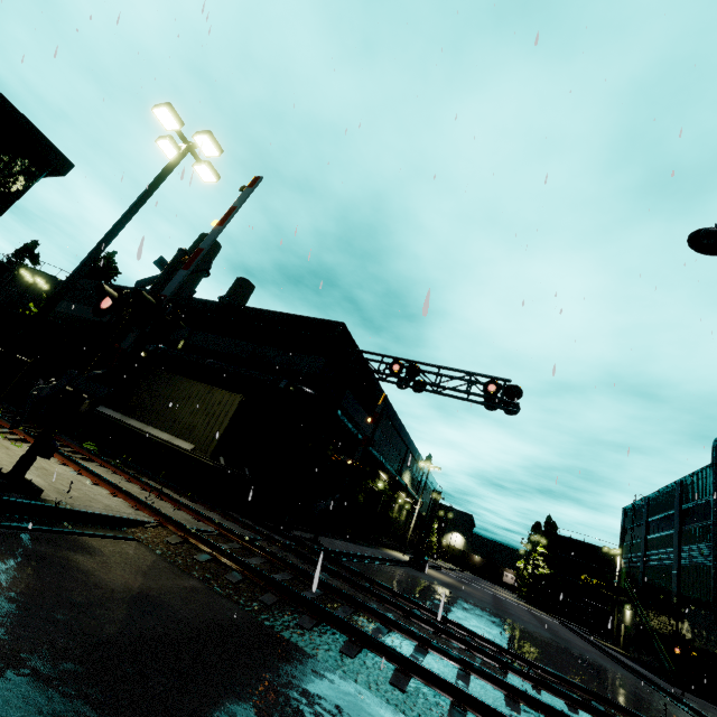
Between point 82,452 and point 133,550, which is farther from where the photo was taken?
point 82,452

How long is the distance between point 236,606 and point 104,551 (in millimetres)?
2268

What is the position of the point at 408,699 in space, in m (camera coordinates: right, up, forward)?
(0.67, -4.59, 4.82)

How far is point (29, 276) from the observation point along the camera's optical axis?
3438cm

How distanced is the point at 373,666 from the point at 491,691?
2.80 metres

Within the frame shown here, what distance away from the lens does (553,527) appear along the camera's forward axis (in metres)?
61.6

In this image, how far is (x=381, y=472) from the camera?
1128 inches

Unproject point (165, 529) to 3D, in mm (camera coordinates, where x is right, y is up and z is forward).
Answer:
(-4108, -3632, 7621)

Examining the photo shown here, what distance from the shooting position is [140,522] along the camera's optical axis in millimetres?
7270

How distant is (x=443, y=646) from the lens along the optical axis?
23.0ft

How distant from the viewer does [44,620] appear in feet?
11.2

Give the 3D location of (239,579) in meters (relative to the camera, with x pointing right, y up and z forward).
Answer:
(-2.12, -3.94, 6.38)

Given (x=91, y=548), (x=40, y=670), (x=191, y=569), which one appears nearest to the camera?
(x=40, y=670)

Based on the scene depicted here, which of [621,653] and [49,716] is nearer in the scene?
[49,716]

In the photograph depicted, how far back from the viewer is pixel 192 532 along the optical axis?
746cm

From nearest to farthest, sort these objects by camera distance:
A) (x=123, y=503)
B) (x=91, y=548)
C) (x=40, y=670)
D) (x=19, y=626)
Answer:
(x=40, y=670) → (x=19, y=626) → (x=91, y=548) → (x=123, y=503)

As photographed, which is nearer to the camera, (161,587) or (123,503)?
(161,587)

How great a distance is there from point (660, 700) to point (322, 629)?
1973 centimetres

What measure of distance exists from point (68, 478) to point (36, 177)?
595 inches

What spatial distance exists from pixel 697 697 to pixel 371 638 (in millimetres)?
29620

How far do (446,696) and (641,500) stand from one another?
156 feet

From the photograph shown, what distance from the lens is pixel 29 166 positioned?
50.8ft

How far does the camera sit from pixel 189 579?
6.05 meters
